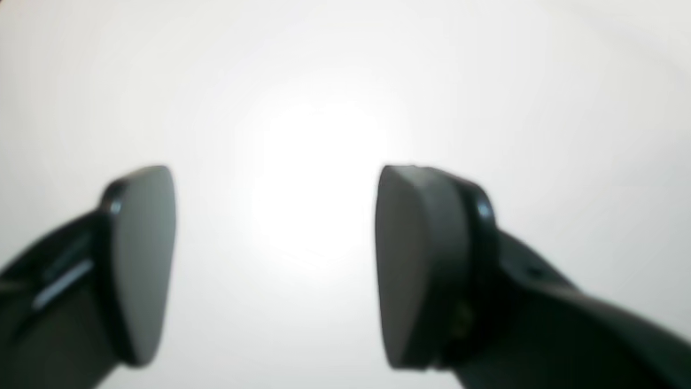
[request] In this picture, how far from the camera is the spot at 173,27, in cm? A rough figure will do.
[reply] ~32 centimetres
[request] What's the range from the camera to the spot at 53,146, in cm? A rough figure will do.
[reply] ~27 centimetres
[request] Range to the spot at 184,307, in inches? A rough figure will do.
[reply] ~9 inches
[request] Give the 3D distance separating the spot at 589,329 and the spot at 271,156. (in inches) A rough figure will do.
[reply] ~9 inches
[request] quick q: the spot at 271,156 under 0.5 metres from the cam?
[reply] yes
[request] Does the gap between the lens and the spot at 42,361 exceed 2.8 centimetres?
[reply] yes
